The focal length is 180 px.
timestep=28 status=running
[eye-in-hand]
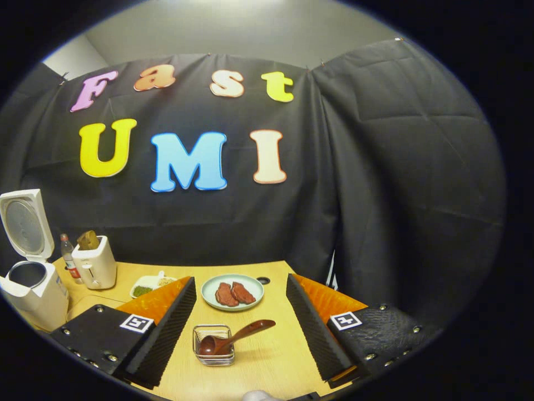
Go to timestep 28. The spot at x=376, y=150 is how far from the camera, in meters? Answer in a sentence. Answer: It's 0.633 metres away.
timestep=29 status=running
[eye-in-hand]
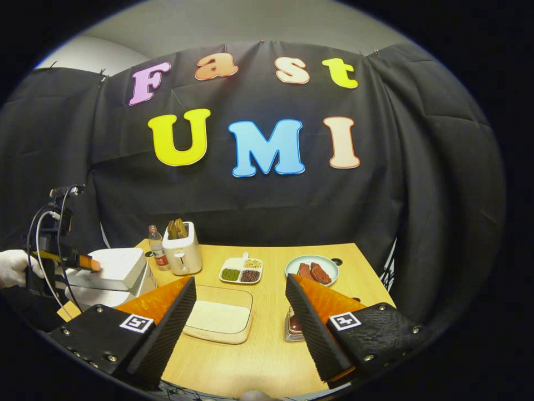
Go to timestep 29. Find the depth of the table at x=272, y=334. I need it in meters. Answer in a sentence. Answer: The depth is 0.345 metres.
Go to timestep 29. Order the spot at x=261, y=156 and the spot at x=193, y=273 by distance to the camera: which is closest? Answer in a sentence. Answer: The spot at x=193, y=273 is in front.
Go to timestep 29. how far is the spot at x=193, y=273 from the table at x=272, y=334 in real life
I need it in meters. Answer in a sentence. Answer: They're about 0.396 metres apart.
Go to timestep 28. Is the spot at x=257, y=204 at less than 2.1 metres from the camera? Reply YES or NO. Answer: YES
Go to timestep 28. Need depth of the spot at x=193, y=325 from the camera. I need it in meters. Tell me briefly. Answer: 0.318 metres.
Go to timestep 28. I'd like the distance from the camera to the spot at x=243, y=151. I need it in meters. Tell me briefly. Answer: Roughly 0.801 metres from the viewpoint.
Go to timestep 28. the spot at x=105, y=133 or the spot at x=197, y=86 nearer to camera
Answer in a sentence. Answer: That would be the spot at x=105, y=133.
